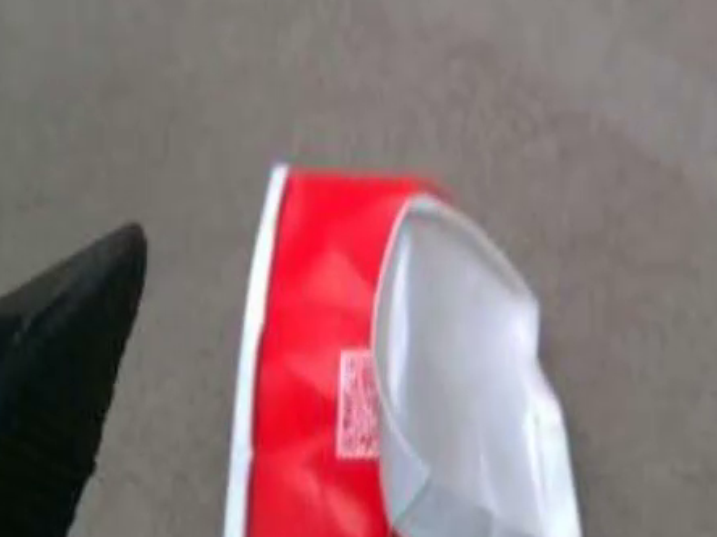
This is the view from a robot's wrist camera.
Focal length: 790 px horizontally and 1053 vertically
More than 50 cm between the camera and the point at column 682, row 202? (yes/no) no
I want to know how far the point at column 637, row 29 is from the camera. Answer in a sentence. The distance between the lens and the point at column 637, row 29 is 34.4 cm.
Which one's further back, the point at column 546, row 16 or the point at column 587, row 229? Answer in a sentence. Comparing how far the point at column 546, row 16 and the point at column 587, row 229 are from the camera, the farther is the point at column 546, row 16.
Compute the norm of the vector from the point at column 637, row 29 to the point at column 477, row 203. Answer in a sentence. As the crow flies, the point at column 637, row 29 to the point at column 477, row 203 is 11.2 cm.
